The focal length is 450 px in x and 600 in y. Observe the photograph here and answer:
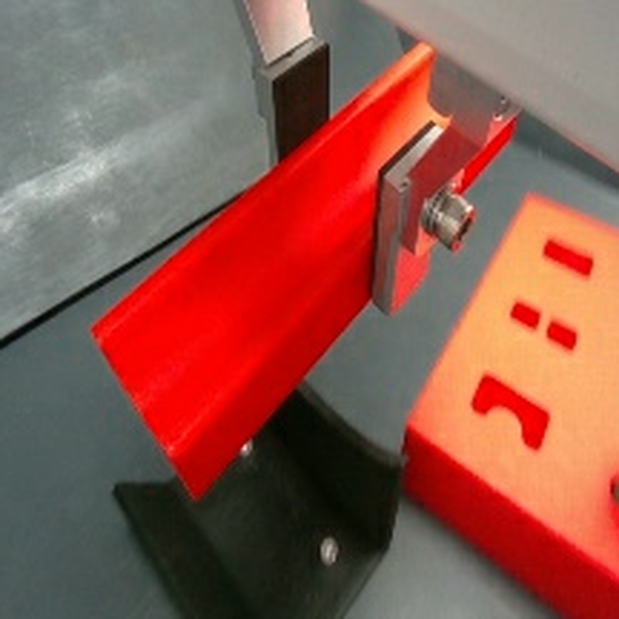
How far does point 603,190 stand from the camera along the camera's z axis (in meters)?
0.479

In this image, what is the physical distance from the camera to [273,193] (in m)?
0.141

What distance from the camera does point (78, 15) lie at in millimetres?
413

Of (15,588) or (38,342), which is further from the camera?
(38,342)

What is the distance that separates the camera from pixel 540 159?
0.517m

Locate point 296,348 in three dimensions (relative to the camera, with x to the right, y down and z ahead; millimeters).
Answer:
(-4, 9, 138)

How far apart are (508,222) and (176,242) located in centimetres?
33.1

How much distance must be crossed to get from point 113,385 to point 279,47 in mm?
253

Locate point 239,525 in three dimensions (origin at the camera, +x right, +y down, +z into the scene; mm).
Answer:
(-42, 97, 266)

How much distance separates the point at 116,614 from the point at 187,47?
15.34 inches

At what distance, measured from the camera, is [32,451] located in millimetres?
304

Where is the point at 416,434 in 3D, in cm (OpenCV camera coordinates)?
(6.2, 5.4, 25.3)

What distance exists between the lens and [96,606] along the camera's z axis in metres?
0.249

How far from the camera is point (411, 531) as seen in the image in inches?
10.67

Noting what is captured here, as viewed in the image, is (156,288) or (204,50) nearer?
(156,288)

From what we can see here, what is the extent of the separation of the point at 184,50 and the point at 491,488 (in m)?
0.414

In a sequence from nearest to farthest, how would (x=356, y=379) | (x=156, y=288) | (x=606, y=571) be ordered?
1. (x=156, y=288)
2. (x=606, y=571)
3. (x=356, y=379)

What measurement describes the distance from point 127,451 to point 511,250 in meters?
0.303

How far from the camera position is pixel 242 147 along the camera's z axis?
1.549 ft

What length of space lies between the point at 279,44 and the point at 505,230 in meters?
0.355

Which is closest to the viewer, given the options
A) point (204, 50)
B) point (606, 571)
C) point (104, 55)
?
point (606, 571)

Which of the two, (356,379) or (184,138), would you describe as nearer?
(356,379)

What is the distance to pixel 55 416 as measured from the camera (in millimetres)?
320
